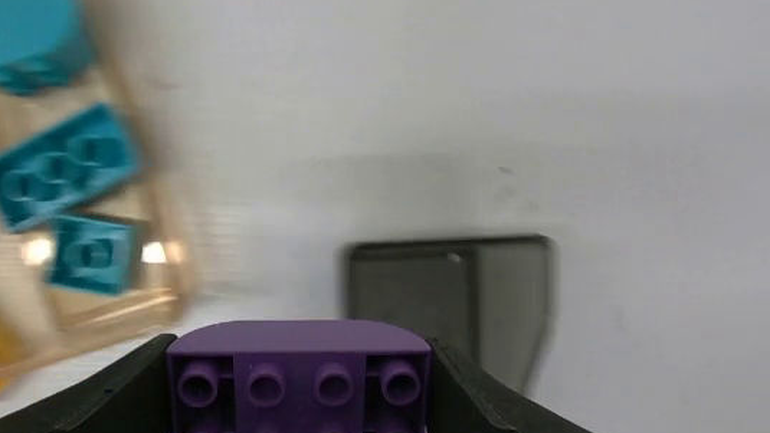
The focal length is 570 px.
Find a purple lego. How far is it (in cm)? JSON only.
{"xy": [266, 390], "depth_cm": 13.0}
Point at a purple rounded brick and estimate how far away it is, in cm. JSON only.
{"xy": [400, 383], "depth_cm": 13.2}
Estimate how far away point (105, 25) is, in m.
0.252
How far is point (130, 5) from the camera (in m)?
0.252
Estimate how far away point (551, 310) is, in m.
0.279
